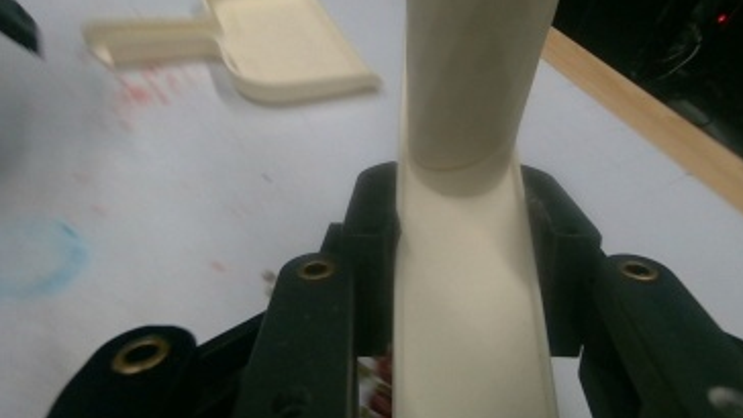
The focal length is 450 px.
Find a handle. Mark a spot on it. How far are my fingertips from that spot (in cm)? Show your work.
Where the fingertips would meet: at (450, 213), depth ≈ 11.2 cm
Handle: at (131, 39), depth ≈ 30.1 cm
Ahead = object depth − fingertip depth = 30.1 − 11.2 = 18.9 cm
Right of the fingertips ≈ -20.3 cm
Down from the fingertips ≈ -10.8 cm
Distance = √(ahead² + right² + down²) = √(18.9² + (-20.3)² + (-10.8)²) = 29.8 cm
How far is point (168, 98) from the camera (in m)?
0.295
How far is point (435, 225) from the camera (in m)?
0.090
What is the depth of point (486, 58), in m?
0.078
